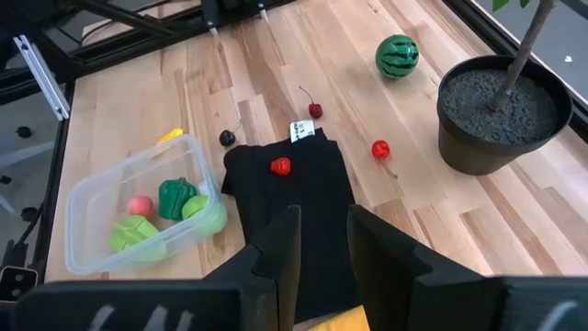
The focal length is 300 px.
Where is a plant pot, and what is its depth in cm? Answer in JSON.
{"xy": [476, 156], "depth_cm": 32.1}
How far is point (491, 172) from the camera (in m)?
0.362
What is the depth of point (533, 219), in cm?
33.2
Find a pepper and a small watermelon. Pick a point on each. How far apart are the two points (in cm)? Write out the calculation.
Pepper: pixel (176, 189), depth ≈ 38.5 cm
Small watermelon: pixel (397, 53), depth ≈ 42.3 cm
Gap in the image plane ≈ 35.4 cm
Depth gap = 42.3 − 38.5 = 3.8 cm
Total distance = √(gap in the image plane² + depth gap²) = √(35.4² + 3.8²) = 35.6 cm
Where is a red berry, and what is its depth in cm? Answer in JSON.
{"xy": [380, 148], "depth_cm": 39.0}
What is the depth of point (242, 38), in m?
0.587
